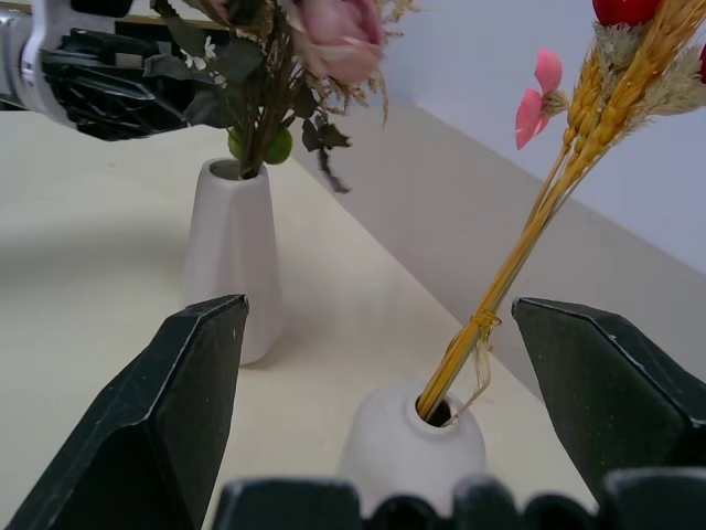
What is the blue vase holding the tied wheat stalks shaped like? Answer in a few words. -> It's white, not blue, and rounded.
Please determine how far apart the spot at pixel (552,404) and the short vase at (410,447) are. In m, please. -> Approximately 0.145 m.
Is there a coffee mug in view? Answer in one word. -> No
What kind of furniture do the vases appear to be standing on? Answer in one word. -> Table
